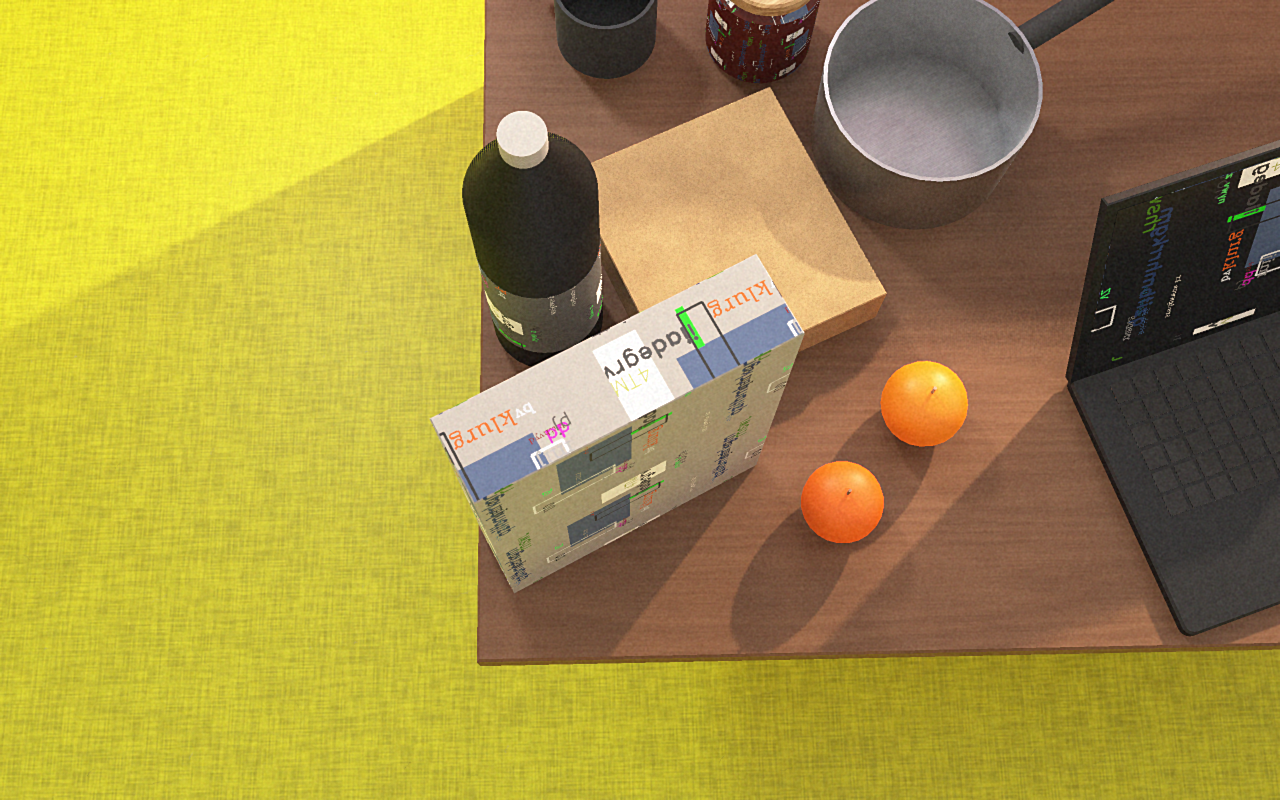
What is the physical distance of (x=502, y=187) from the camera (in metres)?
0.861

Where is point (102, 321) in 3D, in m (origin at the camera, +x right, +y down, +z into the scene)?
(-0.686, -0.100, 1.793)

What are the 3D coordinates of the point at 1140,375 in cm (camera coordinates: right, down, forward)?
(39.4, -1.9, 110.6)

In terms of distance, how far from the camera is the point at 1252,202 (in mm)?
1002

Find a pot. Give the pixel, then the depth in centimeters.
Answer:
[929,105], 118.4 centimeters

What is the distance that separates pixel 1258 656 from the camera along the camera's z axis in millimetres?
1687

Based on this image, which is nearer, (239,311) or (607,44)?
(607,44)

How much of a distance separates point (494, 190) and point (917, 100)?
47.0 cm

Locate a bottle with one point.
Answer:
(536,238)

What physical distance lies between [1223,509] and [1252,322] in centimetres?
15.8

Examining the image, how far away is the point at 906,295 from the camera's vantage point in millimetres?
1137

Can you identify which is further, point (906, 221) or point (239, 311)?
point (239, 311)

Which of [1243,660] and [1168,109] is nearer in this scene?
[1168,109]

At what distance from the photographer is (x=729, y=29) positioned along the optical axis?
3.695ft

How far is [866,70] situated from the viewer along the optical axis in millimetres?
1193

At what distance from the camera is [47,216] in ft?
6.020

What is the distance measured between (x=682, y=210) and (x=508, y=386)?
1.164ft

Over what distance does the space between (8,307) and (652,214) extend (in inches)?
42.39

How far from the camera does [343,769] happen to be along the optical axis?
163.5cm
